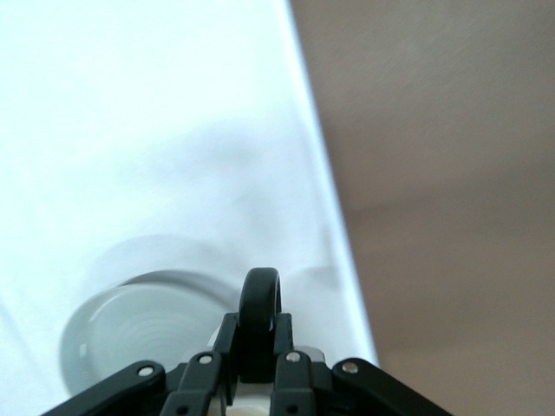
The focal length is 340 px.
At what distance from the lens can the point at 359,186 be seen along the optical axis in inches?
9.23

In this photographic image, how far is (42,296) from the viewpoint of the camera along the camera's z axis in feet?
0.963

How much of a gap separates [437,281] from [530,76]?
145 mm

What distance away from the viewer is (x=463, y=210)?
0.754 ft

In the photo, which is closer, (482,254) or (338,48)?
(338,48)

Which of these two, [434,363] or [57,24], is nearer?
[57,24]

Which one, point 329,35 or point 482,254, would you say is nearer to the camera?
point 329,35

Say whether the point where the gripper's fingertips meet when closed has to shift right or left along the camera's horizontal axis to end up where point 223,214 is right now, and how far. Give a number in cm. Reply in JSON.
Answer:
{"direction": "left", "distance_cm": 3.1}

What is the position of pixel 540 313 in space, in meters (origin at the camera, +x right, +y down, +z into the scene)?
(0.191, 0.076, 0.243)

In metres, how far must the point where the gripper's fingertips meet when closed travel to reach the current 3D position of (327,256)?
0.101

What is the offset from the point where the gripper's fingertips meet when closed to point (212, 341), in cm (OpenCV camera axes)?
(-4.2, 4.3, 9.6)

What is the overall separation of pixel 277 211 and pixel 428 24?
0.152 m

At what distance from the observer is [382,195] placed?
23.4 centimetres

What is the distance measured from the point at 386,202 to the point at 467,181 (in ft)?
0.179

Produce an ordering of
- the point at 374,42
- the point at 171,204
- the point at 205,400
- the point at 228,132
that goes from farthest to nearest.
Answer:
the point at 171,204 > the point at 228,132 > the point at 374,42 > the point at 205,400

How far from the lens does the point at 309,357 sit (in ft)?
0.386

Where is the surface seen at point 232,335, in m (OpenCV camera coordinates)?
(-0.019, 0.051, 0.136)

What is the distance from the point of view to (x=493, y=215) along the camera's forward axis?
0.228 meters

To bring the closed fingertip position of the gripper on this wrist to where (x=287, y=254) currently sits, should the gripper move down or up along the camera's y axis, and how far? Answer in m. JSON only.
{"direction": "up", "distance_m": 0.026}

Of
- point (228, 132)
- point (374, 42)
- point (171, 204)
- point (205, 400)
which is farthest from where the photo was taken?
point (171, 204)

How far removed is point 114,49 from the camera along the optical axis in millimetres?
227

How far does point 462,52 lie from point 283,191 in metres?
0.143

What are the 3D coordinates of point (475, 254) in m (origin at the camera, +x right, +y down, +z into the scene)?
(0.139, 0.032, 0.237)

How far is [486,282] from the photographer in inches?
9.51

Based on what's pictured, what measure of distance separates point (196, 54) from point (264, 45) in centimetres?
4.6

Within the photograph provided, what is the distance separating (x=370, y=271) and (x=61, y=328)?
0.911 feet

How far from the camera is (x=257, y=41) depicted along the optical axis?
21.5 centimetres
